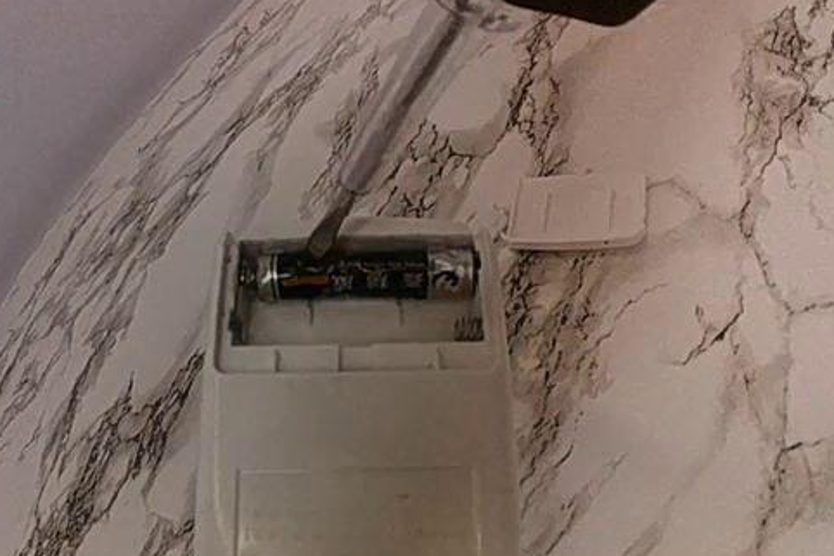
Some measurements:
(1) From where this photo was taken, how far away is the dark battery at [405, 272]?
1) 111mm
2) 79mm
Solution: 1) 111mm
